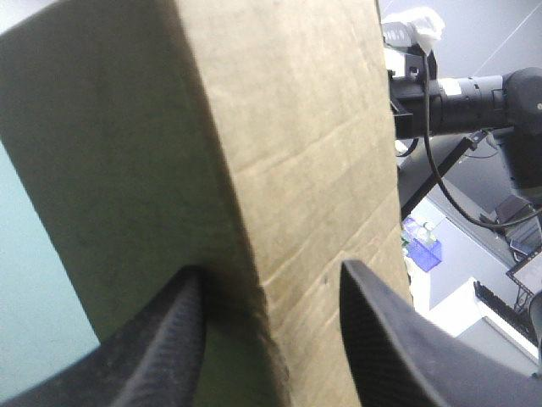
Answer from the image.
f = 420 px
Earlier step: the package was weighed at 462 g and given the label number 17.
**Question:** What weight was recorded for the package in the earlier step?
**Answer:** 462 g

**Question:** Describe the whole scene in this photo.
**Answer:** A brown cardboard box fills much of the close-up view, with two dark, blurry gripper fingers in front of it at the bottom. Behind it on the right are a black robotic arm with a cable and a small bluish-purple container on a pale surface. A pale blue-green area shows at the left.

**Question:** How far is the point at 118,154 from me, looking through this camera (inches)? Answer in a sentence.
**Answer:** From where the picture was taken, the point at 118,154 is about 4.5 inches away.

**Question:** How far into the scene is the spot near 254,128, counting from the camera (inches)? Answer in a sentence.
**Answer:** The camera is separated from the spot near 254,128 by 4.4 inches.

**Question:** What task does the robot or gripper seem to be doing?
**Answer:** It seems to be handling or reaching for a brown cardboard box.

